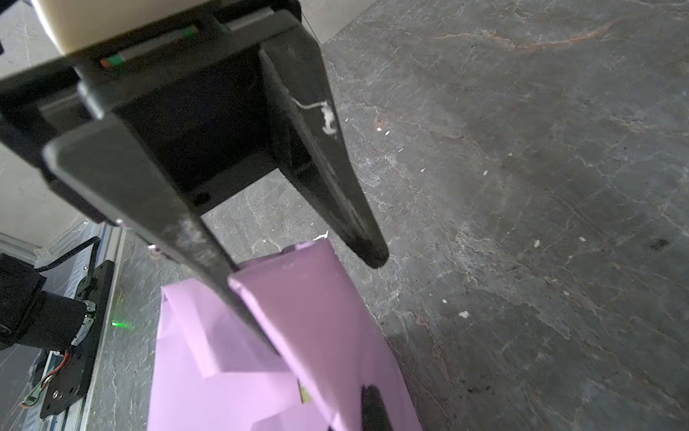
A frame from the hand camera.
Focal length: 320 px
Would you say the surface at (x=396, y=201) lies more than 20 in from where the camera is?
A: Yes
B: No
B

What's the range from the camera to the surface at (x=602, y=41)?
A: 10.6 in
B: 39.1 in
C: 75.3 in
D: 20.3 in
A

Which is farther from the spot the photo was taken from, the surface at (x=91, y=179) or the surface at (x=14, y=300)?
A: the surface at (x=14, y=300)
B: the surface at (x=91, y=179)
A

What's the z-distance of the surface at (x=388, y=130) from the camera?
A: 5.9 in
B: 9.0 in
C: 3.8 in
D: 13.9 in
D

